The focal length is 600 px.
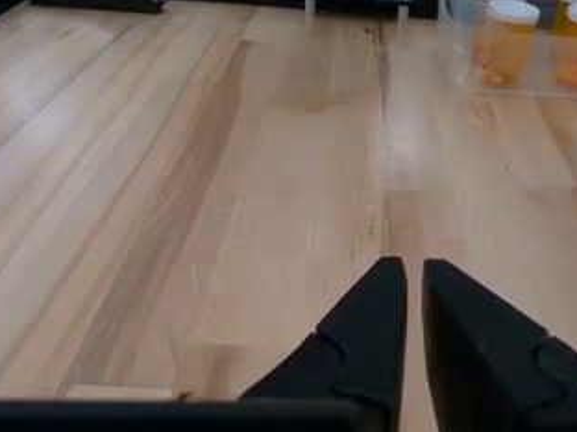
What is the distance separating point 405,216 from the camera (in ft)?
1.216

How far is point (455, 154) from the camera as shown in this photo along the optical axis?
1.435ft

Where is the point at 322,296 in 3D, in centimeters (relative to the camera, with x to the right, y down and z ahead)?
(1.9, 4.1, 31.3)

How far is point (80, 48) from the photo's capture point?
23.37 inches

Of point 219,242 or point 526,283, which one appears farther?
point 219,242

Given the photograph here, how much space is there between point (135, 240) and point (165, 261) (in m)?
0.026

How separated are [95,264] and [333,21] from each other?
0.473 m

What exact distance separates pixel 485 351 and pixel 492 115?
1.522ft

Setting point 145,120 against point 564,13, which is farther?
point 564,13

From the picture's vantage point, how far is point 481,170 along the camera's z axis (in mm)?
417

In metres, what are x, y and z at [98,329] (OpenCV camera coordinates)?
(-0.087, 0.053, 0.295)

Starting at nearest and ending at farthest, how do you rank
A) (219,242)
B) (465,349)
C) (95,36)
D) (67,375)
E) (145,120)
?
(465,349), (67,375), (219,242), (145,120), (95,36)

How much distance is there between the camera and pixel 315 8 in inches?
28.17

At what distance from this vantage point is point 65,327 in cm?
29.7

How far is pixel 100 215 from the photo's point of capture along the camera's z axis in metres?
0.369

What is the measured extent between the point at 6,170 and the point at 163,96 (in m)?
0.145

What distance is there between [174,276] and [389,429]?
0.272m

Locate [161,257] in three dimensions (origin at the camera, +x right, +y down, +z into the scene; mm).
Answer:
(-67, 22, 338)

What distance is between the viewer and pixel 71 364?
27.8 centimetres

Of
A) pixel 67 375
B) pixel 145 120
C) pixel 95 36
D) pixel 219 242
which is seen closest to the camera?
pixel 67 375

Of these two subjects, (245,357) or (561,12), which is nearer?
(245,357)

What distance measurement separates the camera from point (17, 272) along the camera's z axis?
32.8cm

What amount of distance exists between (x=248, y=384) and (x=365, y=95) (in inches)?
12.72
